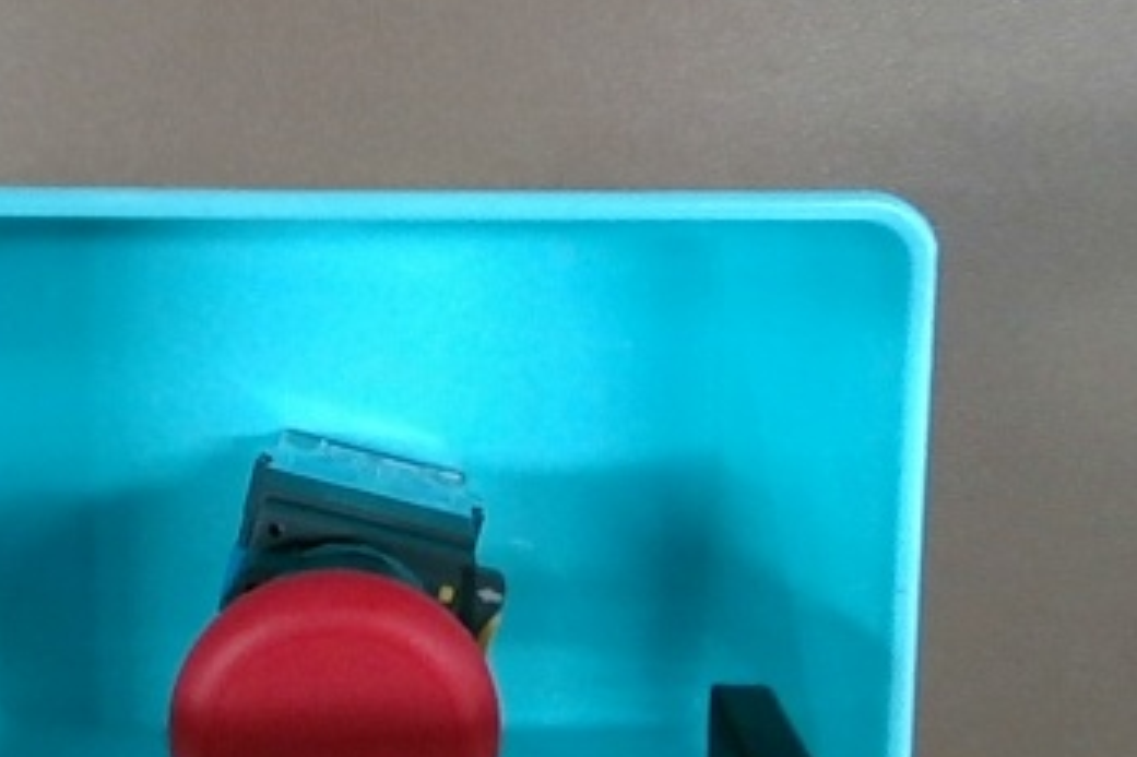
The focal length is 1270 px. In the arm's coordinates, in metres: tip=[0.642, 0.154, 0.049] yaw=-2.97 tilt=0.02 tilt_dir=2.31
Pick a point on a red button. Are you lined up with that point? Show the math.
Red button: at (332, 709)
Spot straight below the gripper: (340, 720)
Offset right in the image ~ 0.000 m
Offset up in the image ~ 0.010 m
Image right, in the arm's axes = (cos(yaw), sin(yaw)) = (cos(-2.97), sin(-2.97)) = (-0.985, -0.171)
Image up, in the arm's axes = (-sin(yaw), cos(yaw)) = (0.171, -0.985)
Move = offset right * image right + offset up * image up = 0.000 * (-0.985, -0.171) + 0.010 * (0.171, -0.985) = (0.002, -0.010) m
New position = tip + move = (0.642, 0.154) + (0.002, -0.010) = (0.644, 0.144) m
Length of the move = sqrt(0.002**2 + (-0.010)**2) = 0.010 m
Lined up (within 0.02 m)? 0.010 < 0.02, so yes
